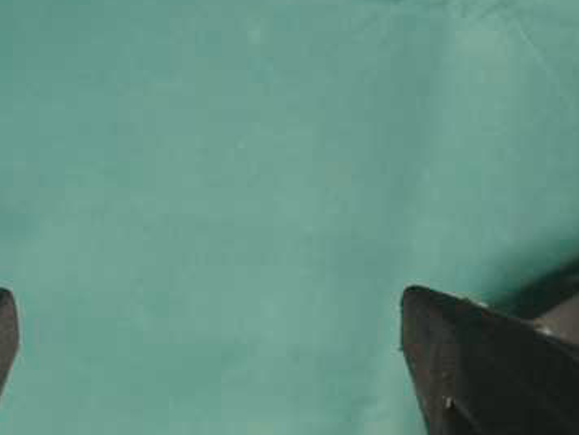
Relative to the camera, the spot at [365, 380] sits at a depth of 16.1 inches.
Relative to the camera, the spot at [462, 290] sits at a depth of 15.6 inches.
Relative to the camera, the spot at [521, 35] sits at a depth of 14.4 inches.
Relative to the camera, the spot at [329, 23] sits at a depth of 14.2 inches.
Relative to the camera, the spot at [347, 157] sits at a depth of 14.9 inches.
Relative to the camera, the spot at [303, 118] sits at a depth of 14.7 inches.
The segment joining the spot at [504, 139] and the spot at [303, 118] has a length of 2.8 inches.
